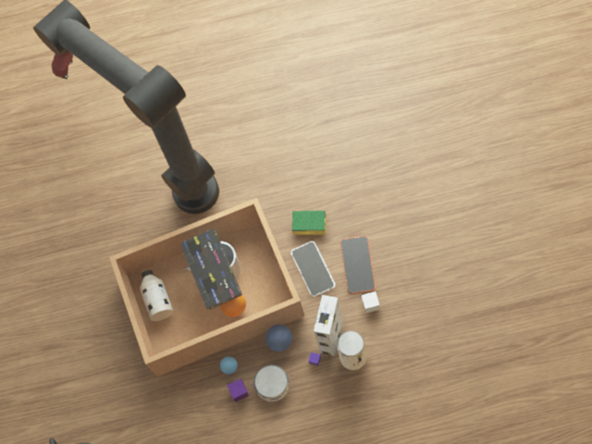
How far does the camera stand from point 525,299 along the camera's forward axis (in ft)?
8.06

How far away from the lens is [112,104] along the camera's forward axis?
2810 mm

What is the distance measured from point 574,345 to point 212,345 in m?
0.88

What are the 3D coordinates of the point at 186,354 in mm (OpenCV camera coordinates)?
(-268, 324, 2419)

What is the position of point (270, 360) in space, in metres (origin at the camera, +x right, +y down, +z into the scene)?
(-0.063, 0.344, 2.464)

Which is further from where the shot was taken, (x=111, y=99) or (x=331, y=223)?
(x=111, y=99)

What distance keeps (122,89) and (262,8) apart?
796mm

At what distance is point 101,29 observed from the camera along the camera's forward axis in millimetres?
2917

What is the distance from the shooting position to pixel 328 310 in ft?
7.57

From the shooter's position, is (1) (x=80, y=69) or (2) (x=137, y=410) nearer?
(2) (x=137, y=410)

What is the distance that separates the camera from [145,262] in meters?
2.56

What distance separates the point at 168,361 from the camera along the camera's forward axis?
7.911 feet

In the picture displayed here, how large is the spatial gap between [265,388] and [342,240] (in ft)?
1.43

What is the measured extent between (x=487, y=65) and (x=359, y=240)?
2.061ft

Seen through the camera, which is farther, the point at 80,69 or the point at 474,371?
the point at 80,69

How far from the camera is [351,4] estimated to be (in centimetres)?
286.0

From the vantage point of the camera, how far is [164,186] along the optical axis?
105.84 inches
